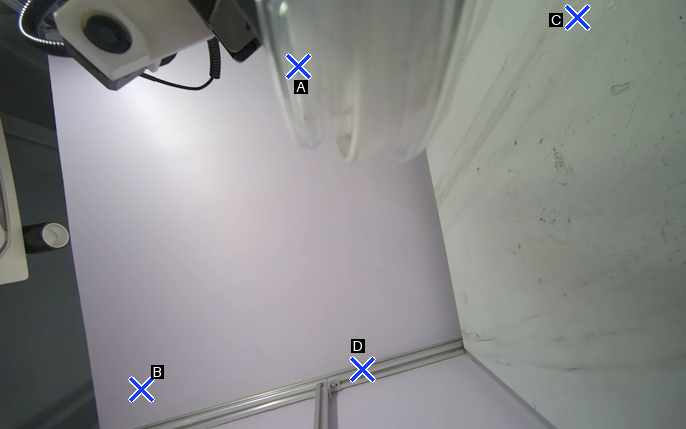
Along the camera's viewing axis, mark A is 10.6 cm out.
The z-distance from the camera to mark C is 25.2 cm.
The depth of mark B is 61.1 cm.
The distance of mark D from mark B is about 56.4 cm.
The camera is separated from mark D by 65.5 cm.
